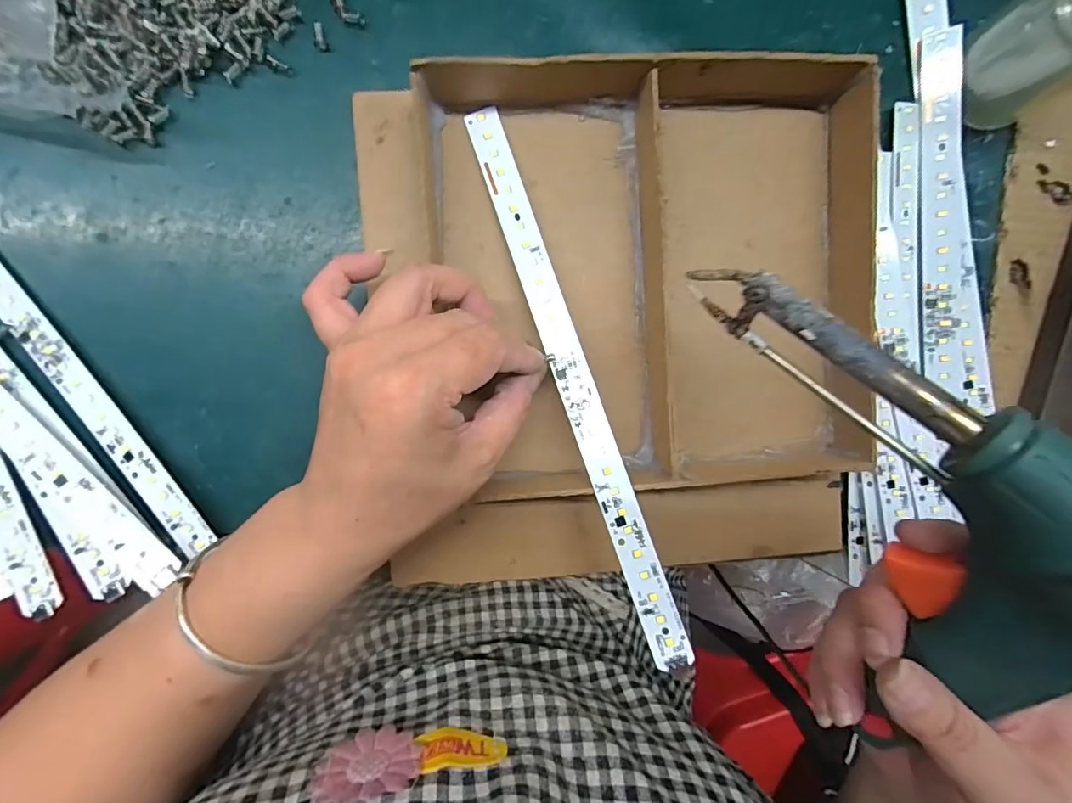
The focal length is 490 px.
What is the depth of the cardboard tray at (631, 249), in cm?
24.6
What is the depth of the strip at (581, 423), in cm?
23.7
